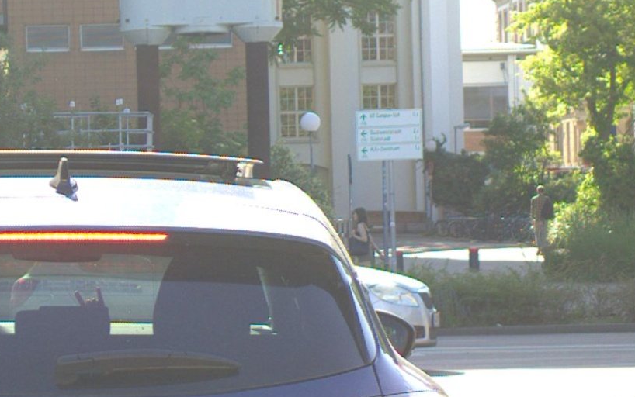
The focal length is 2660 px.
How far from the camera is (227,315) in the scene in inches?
194

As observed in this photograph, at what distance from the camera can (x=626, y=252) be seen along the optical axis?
166 ft

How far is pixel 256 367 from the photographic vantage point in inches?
200

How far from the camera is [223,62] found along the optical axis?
6833cm

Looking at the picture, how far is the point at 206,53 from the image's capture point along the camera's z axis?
67.3m

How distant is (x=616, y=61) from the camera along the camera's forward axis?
252 ft
